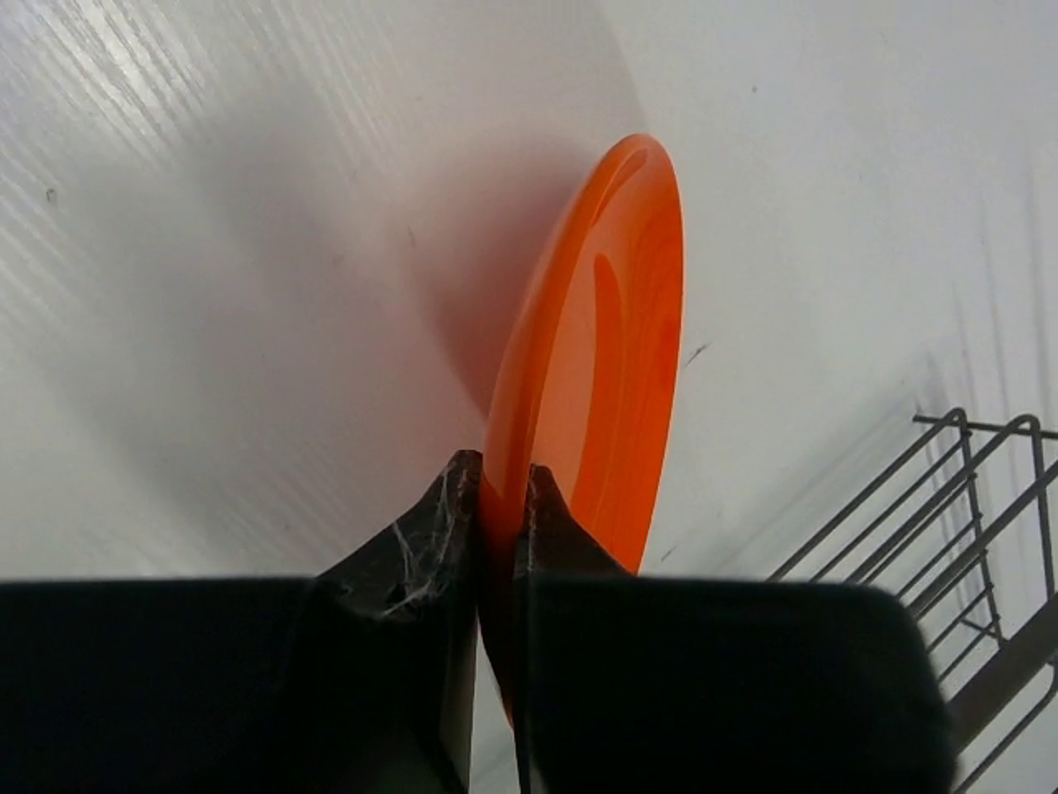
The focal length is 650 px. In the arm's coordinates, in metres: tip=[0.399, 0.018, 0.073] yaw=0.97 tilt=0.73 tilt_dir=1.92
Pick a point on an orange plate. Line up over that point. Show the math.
Orange plate: at (582, 397)
Going straight down, the gripper lands at: (421, 403)
Offset right in the picture ≈ 0.045 m
Offset up in the picture ≈ 0.002 m
Picture right, in the arm's axes = (cos(yaw), sin(yaw)) = (cos(0.97), sin(0.97)) = (0.565, 0.825)
Picture up, in the arm's axes = (-sin(yaw), cos(yaw)) = (-0.825, 0.565)
Move = offset right × picture right + offset up × picture up = 0.045 × (0.565, 0.825) + 0.002 × (-0.825, 0.565) = (0.024, 0.038) m
New position = tip + move = (0.399, 0.018) + (0.024, 0.038) = (0.423, 0.056) m
Distance to move = √(0.024² + 0.038²) = 0.045 m
Lined up already (within 0.02 m)? 0.045 ≥ 0.02, so no
